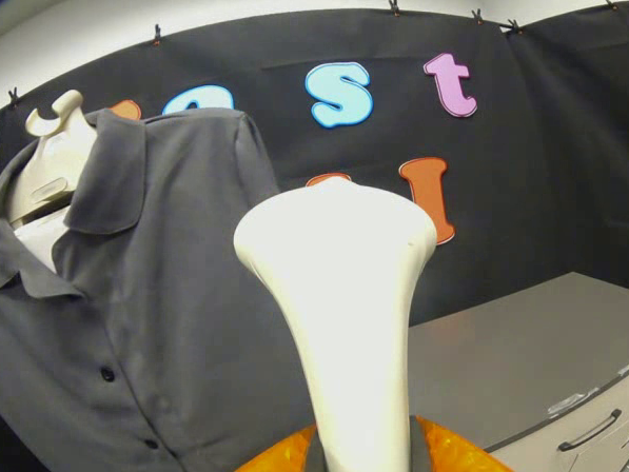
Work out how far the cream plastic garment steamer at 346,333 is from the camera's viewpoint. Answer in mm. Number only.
111
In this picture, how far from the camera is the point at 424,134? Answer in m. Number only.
1.084
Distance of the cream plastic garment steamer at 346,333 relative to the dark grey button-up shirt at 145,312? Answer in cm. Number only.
24.7
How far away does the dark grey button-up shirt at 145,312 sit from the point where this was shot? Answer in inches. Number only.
11.3
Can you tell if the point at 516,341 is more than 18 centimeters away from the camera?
yes
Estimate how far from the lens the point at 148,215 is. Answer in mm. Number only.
293
